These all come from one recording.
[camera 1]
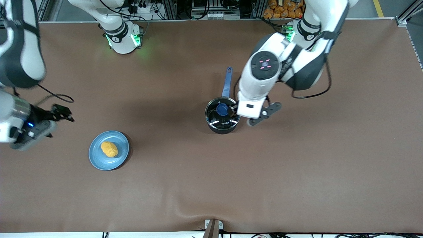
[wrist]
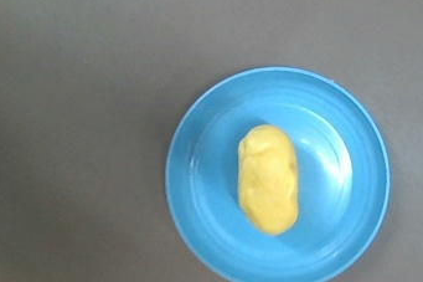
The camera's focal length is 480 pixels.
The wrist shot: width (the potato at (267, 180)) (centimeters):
4.8
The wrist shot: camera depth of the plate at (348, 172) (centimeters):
42.7
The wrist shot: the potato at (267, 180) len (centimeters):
9.0
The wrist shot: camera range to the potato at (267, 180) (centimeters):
38.7
